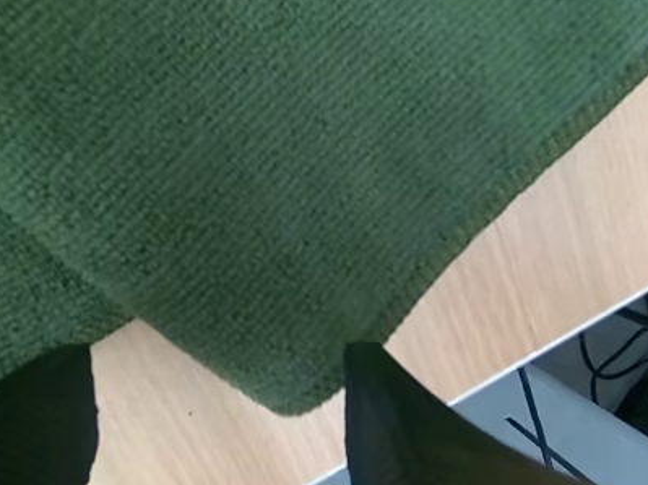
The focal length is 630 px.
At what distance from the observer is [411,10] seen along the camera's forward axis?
0.128 metres

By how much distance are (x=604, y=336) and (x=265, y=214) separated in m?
1.176

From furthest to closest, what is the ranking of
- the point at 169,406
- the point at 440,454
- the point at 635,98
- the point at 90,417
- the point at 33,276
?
the point at 635,98 → the point at 169,406 → the point at 33,276 → the point at 90,417 → the point at 440,454

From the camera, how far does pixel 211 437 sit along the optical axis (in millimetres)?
158

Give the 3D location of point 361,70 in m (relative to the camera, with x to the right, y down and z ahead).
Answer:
(0.008, -0.035, 0.128)

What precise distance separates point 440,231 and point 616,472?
2.085 feet

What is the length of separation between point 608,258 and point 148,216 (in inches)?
5.28

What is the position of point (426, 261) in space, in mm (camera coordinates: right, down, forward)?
(22, 4, 142)

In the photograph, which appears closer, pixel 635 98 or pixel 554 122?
pixel 554 122

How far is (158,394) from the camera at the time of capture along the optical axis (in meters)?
0.151

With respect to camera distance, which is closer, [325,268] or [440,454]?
[440,454]

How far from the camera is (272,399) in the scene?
0.453 ft

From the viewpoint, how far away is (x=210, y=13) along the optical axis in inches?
4.53

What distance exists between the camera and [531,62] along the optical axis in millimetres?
137

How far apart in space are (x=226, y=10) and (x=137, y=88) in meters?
0.022

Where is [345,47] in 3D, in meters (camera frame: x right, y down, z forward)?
(0.004, -0.039, 0.126)

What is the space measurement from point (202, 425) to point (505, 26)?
11.7cm

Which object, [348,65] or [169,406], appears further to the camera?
[169,406]

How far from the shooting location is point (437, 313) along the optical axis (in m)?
0.172

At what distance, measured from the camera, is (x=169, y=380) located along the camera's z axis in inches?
5.94

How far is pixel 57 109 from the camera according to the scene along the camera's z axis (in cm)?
11.0

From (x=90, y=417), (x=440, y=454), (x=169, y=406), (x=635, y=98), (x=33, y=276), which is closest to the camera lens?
(x=440, y=454)
